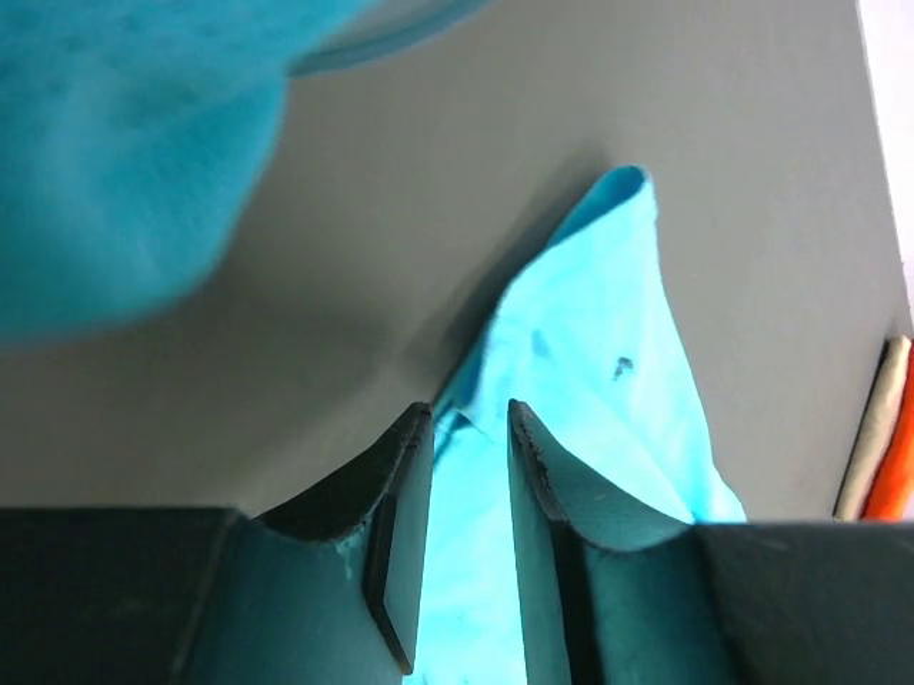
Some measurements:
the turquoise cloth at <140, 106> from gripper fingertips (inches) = 4.0
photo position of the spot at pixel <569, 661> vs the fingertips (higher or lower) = lower
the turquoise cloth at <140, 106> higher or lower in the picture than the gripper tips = higher
